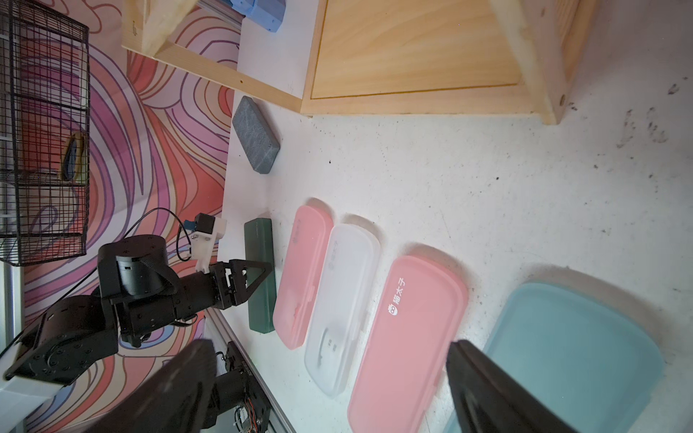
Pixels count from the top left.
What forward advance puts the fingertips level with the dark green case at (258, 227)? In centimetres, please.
Around 34.2 cm
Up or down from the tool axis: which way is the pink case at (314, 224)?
Down
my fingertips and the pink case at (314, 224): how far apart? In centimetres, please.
Around 27.6 cm
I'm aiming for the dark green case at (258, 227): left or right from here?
Left
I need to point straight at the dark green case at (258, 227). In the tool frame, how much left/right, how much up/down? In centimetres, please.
Left by 15.0 cm and down by 13.8 cm
